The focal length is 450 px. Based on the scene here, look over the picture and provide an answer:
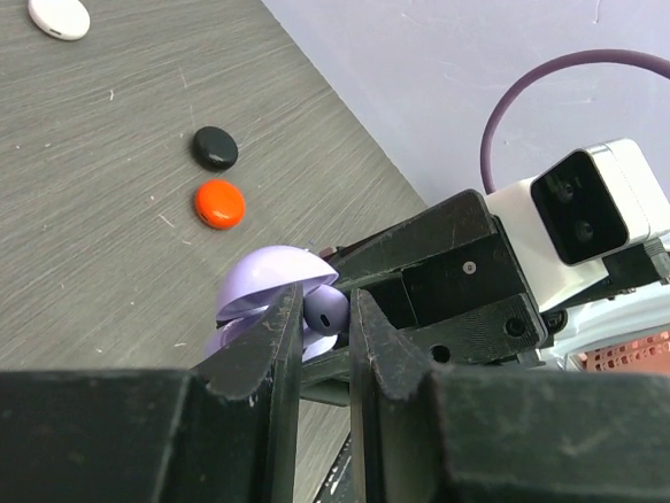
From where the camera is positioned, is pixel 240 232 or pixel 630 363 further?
pixel 630 363

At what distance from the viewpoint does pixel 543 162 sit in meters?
0.654

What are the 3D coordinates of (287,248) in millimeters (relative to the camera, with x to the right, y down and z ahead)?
(-16, -1, 152)

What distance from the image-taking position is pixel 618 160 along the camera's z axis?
17.1 centimetres

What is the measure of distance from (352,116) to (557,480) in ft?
2.252

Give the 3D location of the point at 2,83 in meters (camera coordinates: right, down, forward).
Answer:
(-0.273, -0.138, 0.360)

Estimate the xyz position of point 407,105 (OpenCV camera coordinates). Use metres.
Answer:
(0.111, -0.225, 0.690)

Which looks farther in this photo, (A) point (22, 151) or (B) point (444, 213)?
(A) point (22, 151)

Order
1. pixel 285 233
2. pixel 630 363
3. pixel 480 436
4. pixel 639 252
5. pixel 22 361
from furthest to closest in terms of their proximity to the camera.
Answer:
1. pixel 630 363
2. pixel 285 233
3. pixel 22 361
4. pixel 639 252
5. pixel 480 436

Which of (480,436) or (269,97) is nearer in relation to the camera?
(480,436)

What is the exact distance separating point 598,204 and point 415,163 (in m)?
0.570

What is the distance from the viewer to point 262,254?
14.7 cm

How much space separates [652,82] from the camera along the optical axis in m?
0.546

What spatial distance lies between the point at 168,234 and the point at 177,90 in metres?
0.177

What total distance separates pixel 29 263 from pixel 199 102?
0.832 feet

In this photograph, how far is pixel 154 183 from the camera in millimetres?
413

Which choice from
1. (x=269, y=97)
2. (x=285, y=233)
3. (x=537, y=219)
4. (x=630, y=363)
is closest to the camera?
(x=537, y=219)

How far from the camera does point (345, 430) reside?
1.436 feet

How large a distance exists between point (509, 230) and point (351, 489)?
31.2 centimetres

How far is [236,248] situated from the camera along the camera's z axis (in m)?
0.443

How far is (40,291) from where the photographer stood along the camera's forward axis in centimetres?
31.8

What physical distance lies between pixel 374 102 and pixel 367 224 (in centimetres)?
23.2

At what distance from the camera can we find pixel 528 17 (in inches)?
22.25
